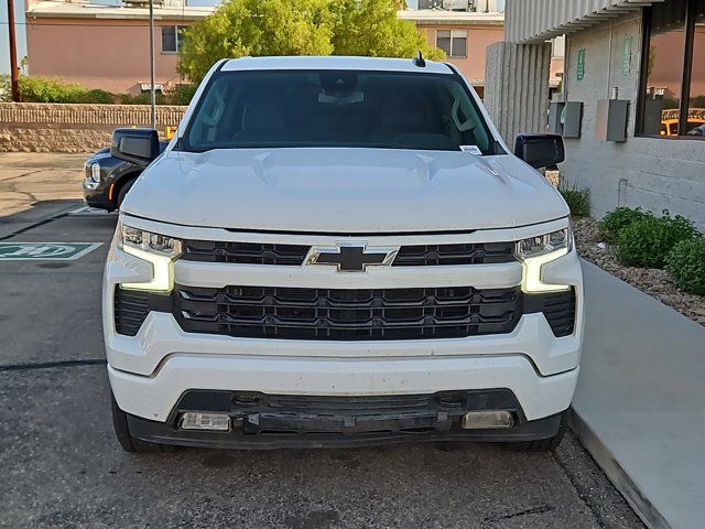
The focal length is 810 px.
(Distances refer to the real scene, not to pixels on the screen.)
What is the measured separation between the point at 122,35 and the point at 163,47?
199 centimetres

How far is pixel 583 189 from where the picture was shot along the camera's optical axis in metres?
11.4

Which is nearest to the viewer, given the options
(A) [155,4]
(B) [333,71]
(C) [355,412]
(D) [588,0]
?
(C) [355,412]

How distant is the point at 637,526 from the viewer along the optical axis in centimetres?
334

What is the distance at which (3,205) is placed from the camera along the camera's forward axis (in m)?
14.0

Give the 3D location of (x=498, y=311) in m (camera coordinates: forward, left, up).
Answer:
(3.22, -0.58, -0.19)

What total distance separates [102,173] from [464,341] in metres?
8.14

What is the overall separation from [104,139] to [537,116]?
1877cm

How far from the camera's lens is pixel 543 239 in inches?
130

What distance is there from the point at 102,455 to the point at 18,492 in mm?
452

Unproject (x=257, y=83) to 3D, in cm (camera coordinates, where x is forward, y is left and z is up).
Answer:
(483, 57, 108)

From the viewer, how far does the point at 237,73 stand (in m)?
4.95

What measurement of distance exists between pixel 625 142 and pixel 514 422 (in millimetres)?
7418

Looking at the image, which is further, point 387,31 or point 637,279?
point 387,31

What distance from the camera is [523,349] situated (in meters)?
3.19

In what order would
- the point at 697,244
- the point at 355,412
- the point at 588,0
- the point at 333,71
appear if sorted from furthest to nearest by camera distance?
the point at 588,0 → the point at 697,244 → the point at 333,71 → the point at 355,412

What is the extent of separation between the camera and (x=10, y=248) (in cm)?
957

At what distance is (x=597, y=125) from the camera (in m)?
10.3

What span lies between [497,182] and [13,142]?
28185mm

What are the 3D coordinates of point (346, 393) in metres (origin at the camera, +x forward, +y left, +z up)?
(3.10, 0.02, -0.50)

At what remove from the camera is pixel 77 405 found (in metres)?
4.55

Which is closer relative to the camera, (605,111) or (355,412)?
(355,412)
